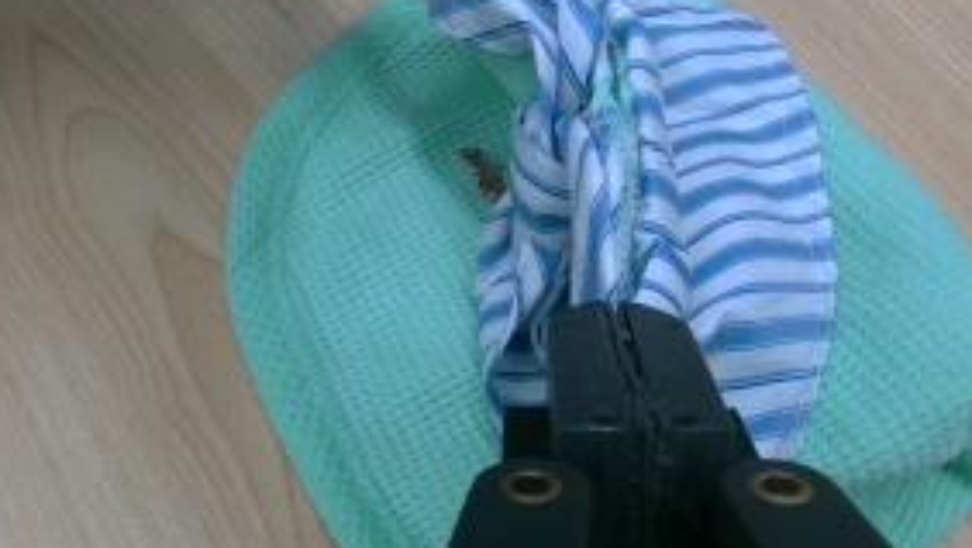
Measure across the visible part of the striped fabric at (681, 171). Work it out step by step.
True span ≈ 6.9 cm
Edges: (490, 214), (813, 142)
Span in the image = √((813 - 490)² + (214 - 142)²) = 331 px
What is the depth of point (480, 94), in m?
0.183
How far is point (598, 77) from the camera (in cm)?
12.1
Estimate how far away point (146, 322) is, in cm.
16.6
